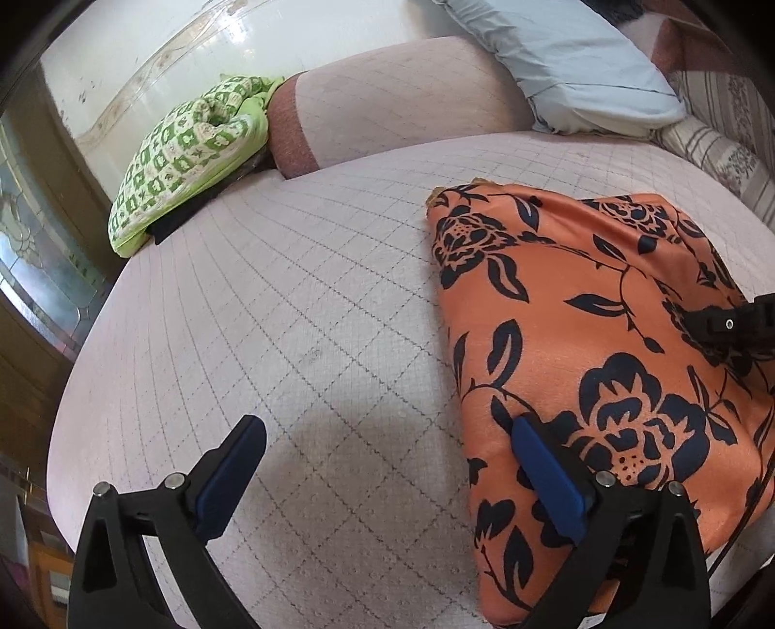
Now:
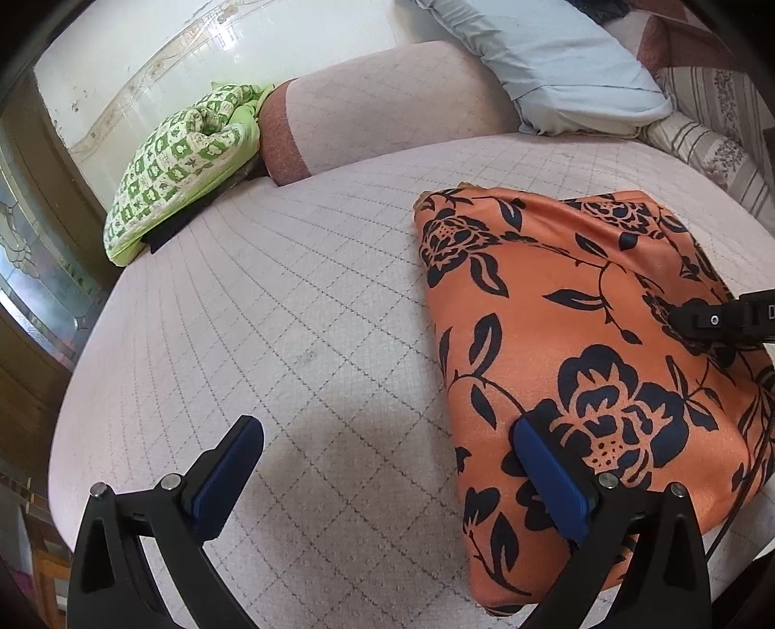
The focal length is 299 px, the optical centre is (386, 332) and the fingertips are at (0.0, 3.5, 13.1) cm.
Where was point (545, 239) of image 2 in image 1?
[563, 240]
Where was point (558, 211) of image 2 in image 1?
[576, 211]
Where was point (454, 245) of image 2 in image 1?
[470, 244]
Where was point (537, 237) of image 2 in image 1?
[555, 238]
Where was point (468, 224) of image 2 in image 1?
[484, 223]
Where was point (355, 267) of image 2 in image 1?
[364, 262]
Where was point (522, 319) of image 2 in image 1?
[543, 326]
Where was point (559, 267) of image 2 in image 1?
[580, 270]
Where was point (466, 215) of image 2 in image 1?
[481, 213]
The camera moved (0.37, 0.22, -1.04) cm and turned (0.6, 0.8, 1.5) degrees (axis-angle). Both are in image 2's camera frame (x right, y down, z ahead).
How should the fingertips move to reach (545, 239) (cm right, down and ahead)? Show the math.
In image 1: (563, 240)
Lens distortion: too large to triangulate
Depth ≈ 17.8 cm
Right of the camera ≈ 10.9 cm
Down from the camera ≈ -6.4 cm
From the fingertips = (right, down, depth) − fingertips = (10.9, -6.4, 17.8) − (0.0, 3.5, 13.1) = (10.9, -9.9, 4.7) cm
Would the fingertips close on that exact spot? no
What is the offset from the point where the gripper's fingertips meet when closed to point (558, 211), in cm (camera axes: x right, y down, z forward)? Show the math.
In image 1: (576, 211)
Lens distortion: too large to triangulate
Depth ≈ 17.9 cm
Right of the camera ≈ 12.5 cm
Down from the camera ≈ -8.8 cm
From the fingertips = (right, down, depth) − fingertips = (12.5, -8.8, 17.9) − (0.0, 3.5, 13.1) = (12.5, -12.3, 4.8) cm
Would the fingertips close on that exact spot? no
